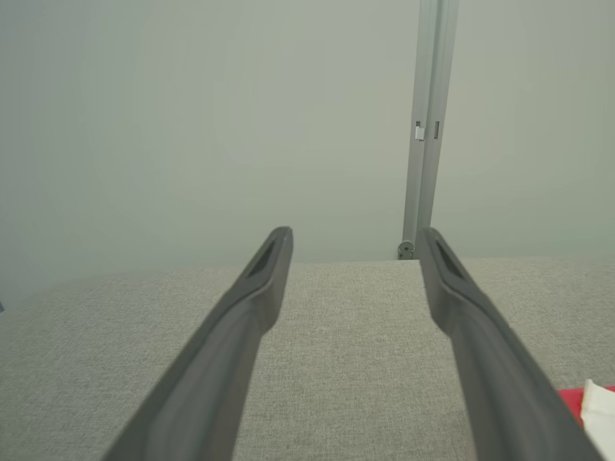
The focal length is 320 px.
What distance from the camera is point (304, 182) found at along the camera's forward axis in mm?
647

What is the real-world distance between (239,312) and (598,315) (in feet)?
1.164

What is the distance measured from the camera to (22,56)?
0.569 m

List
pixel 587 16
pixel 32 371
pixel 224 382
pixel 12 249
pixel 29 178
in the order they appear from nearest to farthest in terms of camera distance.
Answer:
pixel 224 382 < pixel 32 371 < pixel 587 16 < pixel 29 178 < pixel 12 249

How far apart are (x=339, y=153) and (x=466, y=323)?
0.577 m

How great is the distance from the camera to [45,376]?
0.267m

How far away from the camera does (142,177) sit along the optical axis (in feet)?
2.159

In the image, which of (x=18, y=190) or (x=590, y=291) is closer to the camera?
(x=590, y=291)

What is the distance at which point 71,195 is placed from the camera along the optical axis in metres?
0.680

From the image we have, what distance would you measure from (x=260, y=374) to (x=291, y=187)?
455mm

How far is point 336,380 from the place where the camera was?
0.762 ft

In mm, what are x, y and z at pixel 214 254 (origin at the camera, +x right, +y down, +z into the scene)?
(-205, 53, 729)

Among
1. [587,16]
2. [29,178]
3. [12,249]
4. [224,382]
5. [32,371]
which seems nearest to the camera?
[224,382]

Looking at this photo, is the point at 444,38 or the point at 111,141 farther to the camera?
the point at 111,141

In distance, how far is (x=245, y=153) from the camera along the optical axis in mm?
628

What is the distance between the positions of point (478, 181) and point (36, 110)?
2.899 feet

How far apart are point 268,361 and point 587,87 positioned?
761 millimetres

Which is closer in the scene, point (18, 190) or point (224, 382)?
point (224, 382)

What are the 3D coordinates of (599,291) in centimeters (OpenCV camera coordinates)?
(31.5, 6.7, 29.6)

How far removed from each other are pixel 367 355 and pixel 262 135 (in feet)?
1.571

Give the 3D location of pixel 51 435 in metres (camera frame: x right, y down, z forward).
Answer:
(-0.168, 0.135, 0.218)

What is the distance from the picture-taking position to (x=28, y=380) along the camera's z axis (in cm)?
26.6

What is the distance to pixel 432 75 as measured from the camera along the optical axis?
0.555 meters
